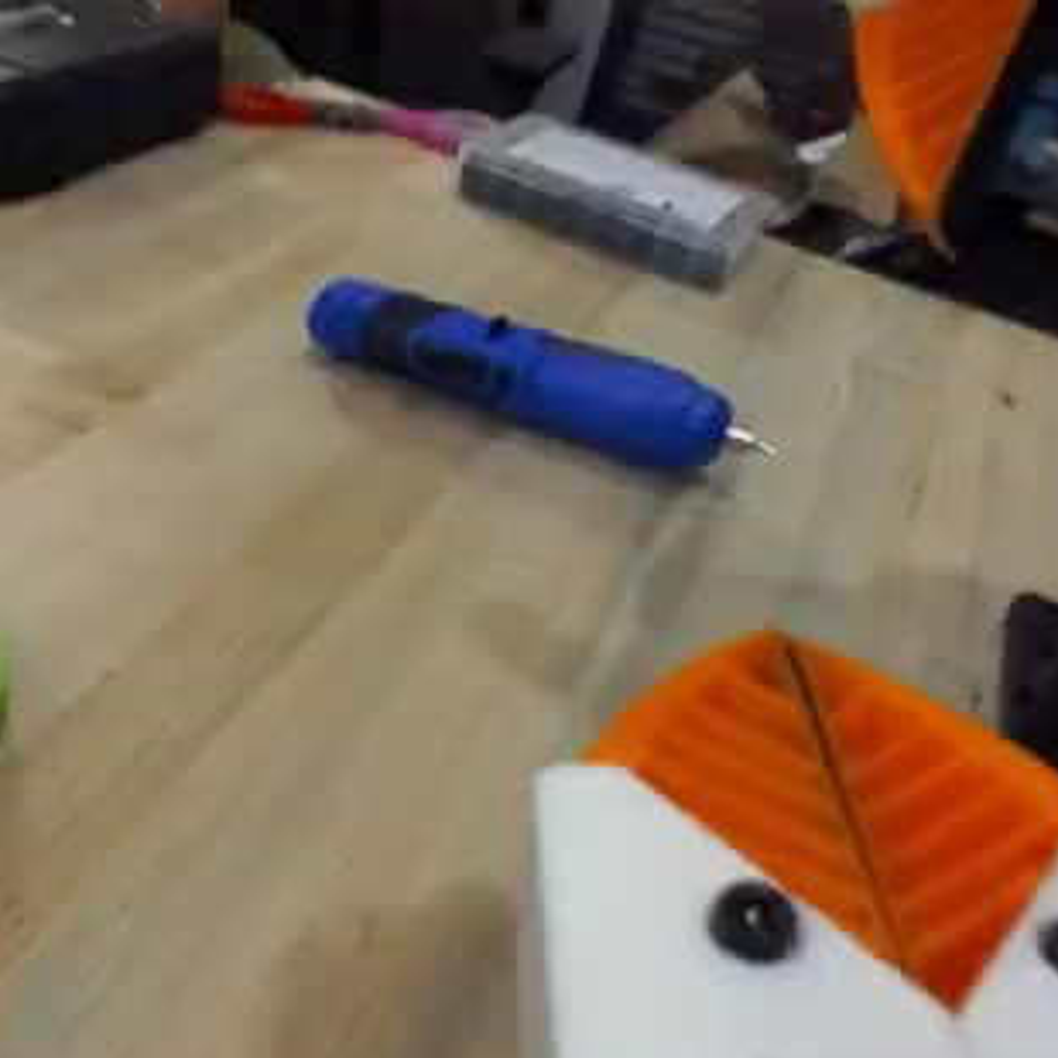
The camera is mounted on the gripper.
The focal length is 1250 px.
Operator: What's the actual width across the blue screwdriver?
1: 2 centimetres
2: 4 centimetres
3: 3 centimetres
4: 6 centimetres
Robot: 2: 4 centimetres
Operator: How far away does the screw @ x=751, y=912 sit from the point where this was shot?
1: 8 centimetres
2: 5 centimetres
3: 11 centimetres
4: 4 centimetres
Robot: 3: 11 centimetres
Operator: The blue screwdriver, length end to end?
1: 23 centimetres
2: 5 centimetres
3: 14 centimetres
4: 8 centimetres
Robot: 1: 23 centimetres
